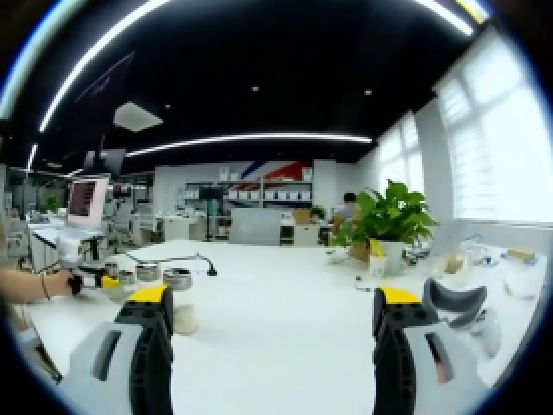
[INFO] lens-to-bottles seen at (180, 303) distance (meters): 0.25
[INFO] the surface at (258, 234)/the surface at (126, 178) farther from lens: surface at (126, 178)
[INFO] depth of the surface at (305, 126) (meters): 3.60
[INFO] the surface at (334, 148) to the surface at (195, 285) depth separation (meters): 4.46
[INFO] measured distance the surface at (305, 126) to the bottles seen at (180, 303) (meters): 3.93
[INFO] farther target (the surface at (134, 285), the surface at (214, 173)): surface at (214, 173)
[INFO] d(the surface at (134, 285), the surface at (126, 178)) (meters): 6.82
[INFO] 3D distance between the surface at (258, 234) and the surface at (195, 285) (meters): 1.08
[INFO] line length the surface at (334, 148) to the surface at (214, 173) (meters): 3.77
